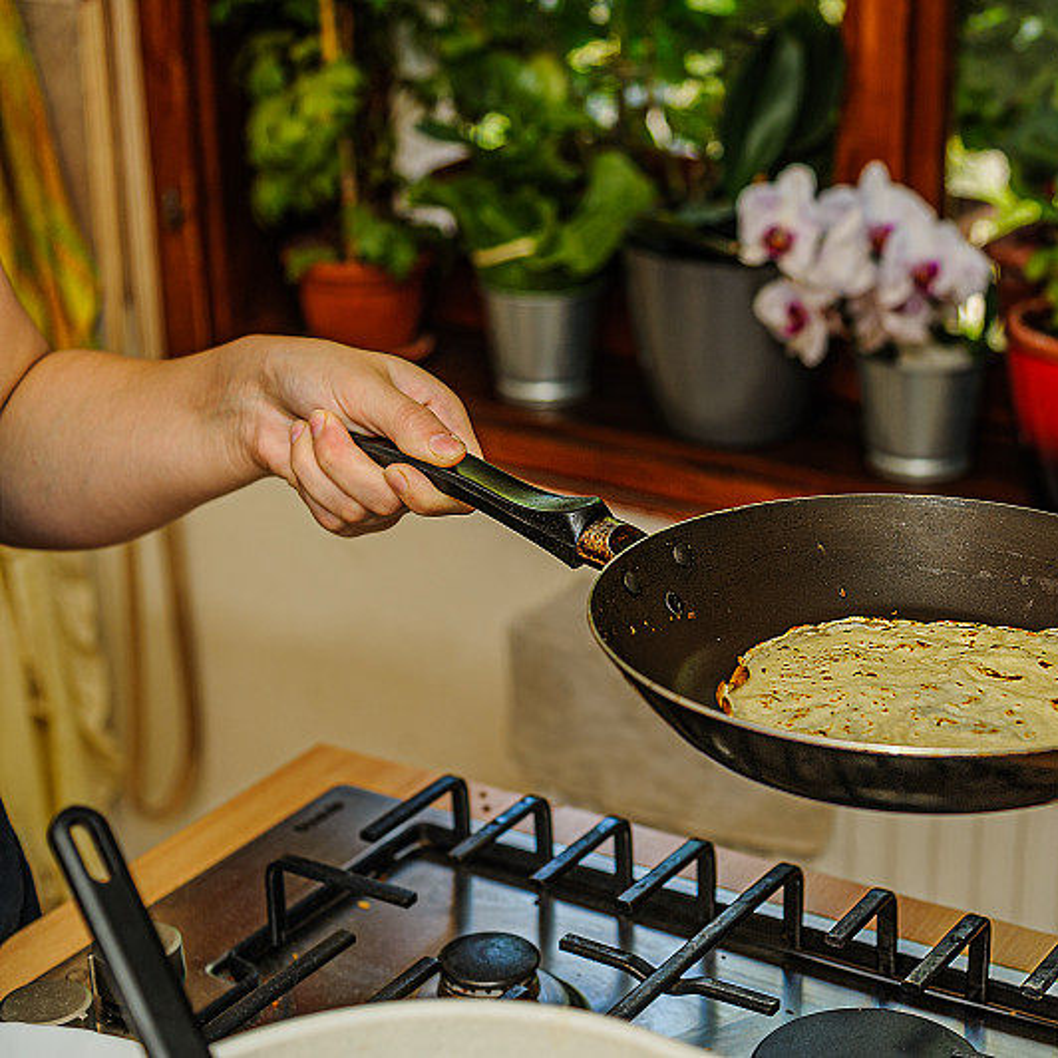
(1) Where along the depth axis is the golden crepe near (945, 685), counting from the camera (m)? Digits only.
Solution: 1.20
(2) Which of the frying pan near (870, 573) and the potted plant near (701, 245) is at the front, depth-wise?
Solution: frying pan
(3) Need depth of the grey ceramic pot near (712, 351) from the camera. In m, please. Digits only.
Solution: 1.73
